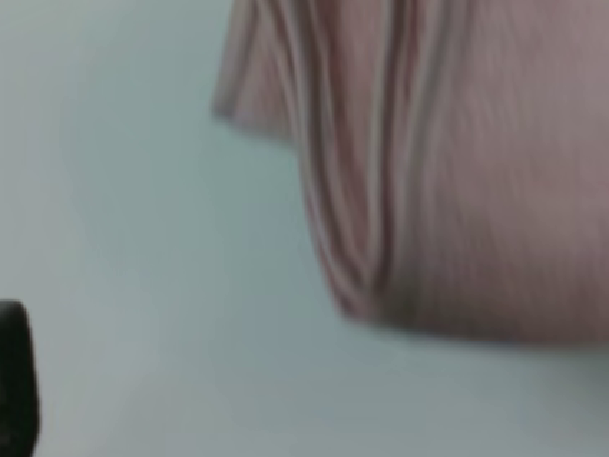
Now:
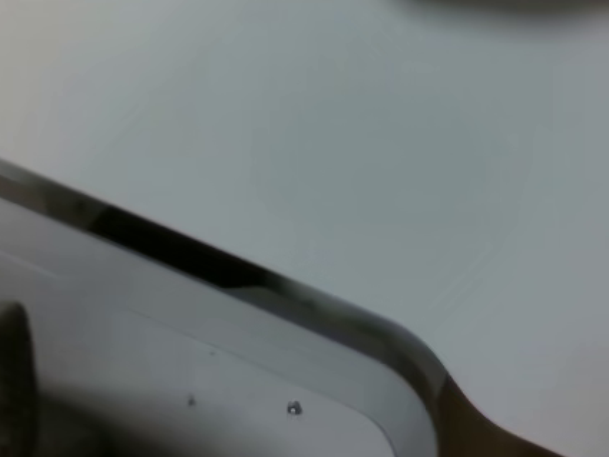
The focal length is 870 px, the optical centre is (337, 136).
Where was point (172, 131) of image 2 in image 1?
[193, 435]
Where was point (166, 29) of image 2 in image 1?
[169, 327]
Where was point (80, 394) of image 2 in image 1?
out of view
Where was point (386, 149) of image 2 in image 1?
[455, 445]
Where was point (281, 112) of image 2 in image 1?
[322, 410]
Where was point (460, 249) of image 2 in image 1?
out of view
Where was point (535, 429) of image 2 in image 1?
out of view
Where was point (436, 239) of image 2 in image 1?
out of view
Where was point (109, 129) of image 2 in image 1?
[117, 436]
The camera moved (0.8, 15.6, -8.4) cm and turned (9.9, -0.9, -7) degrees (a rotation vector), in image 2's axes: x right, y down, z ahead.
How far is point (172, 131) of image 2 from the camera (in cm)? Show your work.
Match in image 1: (193, 435)
Lens distortion: small
Without the rotation = (193, 435) rotated by (-9.9, 0.9, 7) degrees = (149, 593)
Parallax in y = 593 - 131 = 462 px
Pixels from centre = 593 - 136 = 457 px
Depth = (focal length × move down - pixels from centre × move ahead) / parallax = (870 × 15.6 - 457 × (-8.4)) / 462 = (13572 - (-3838.8)) / 462 = 17410.8 / 462 = 37.7 cm
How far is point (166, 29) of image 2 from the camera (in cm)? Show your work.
Match in image 1: (169, 327)
Lens distortion: small
Without the rotation = (169, 327) rotated by (-9.9, 0.9, 7) degrees = (142, 468)
Parallax in y = 468 - 29 = 439 px
Pixels from centre = 468 - 136 = 332 px
Depth = (focal length × move down - pixels from centre × move ahead) / parallax = (870 × 15.6 - 332 × (-8.4)) / 439 = (13572 - (-2788.8)) / 439 = 16360.8 / 439 = 37.3 cm
